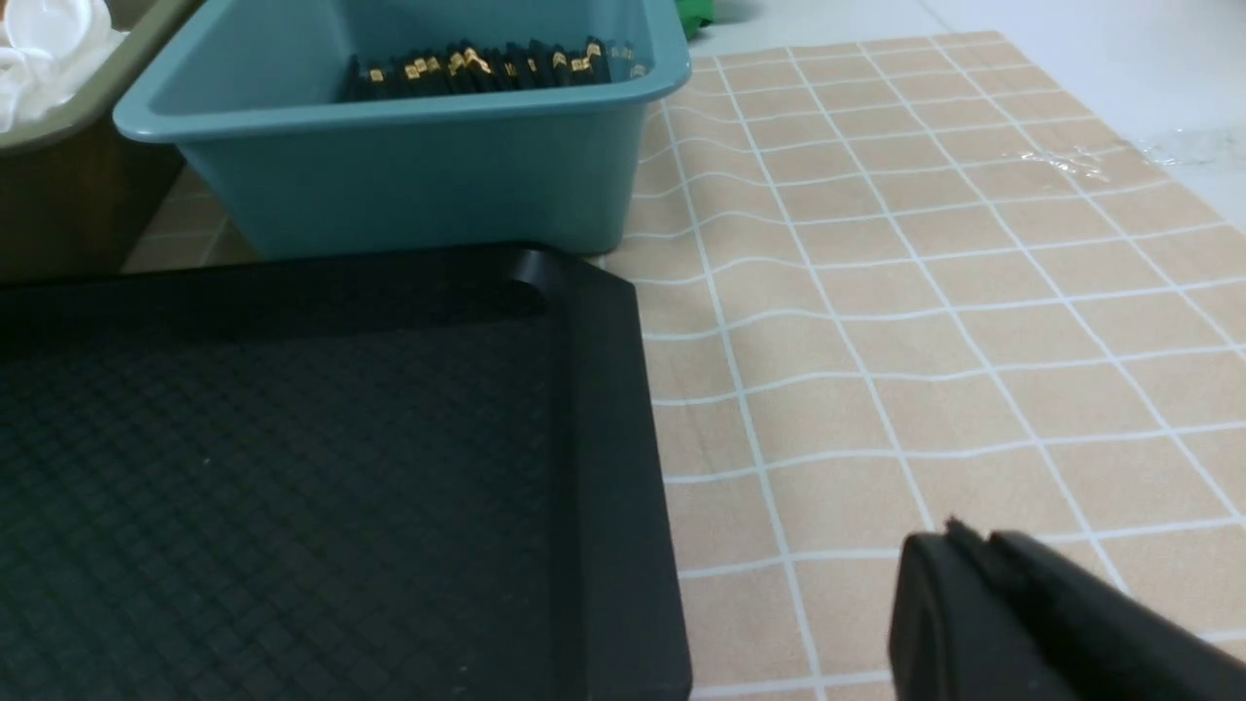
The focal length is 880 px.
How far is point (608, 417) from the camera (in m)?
0.291
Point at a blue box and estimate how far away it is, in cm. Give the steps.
Position in the image: (499, 166)
Endpoints: (119, 129), (641, 129)
Size in the image = 641 - 119 = 522 px
Physical size ≈ 19.9 cm
Depth = focal length · physical size / size in the image = 880 · 19.9 / 522 = 33.5 cm
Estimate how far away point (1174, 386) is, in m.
0.332
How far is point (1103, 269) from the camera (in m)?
0.390
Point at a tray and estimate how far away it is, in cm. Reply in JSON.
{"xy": [335, 502], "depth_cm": 30.3}
